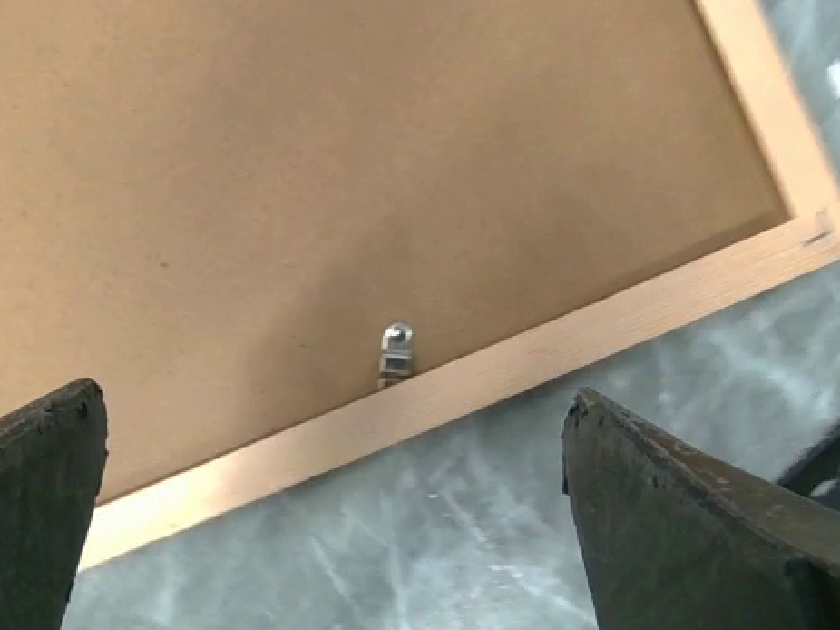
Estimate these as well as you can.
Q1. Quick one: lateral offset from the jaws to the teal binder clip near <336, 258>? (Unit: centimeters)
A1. I can't spot any teal binder clip.

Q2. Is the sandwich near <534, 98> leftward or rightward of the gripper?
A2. There isn't a sandwich in this view.

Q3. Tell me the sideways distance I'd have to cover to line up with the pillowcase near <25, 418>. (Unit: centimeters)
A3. This photo doesn't show any pillowcase.

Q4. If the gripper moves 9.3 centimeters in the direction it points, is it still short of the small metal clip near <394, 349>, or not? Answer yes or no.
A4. No.

